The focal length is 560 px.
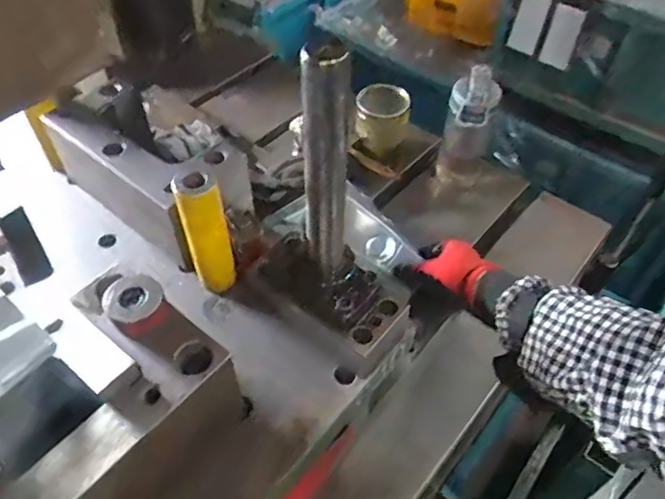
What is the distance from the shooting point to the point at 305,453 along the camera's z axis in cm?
48.6

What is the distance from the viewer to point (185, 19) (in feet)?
1.571

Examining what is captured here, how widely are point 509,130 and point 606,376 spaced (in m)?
1.398

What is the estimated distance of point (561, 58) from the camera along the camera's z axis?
1.755 meters

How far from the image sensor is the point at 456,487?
96.6 centimetres

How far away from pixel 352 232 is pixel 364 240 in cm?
2.0

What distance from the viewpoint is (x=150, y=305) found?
42.9 centimetres

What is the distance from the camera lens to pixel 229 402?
1.567ft

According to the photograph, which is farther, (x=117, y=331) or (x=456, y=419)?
(x=456, y=419)

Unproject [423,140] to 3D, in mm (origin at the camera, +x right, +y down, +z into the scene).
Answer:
(149, -177, 907)

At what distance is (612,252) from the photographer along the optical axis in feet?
3.104

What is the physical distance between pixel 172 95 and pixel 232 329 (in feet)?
1.904

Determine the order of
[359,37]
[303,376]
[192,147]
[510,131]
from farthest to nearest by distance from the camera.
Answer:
1. [359,37]
2. [510,131]
3. [192,147]
4. [303,376]

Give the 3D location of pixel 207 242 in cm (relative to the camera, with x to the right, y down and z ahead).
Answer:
(-11.7, -0.7, 52.2)

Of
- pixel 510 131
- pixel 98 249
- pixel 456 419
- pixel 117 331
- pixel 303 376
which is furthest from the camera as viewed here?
pixel 510 131

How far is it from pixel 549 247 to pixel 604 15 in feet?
2.817

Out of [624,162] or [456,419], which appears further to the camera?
[624,162]

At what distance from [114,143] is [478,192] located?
0.567 meters

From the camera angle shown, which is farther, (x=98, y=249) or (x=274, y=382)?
(x=98, y=249)

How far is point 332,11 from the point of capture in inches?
82.04

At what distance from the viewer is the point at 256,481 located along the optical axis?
1.544 feet

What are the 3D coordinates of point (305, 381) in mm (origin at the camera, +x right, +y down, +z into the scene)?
(-25, 123, 519)

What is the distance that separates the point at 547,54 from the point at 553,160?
0.335 m
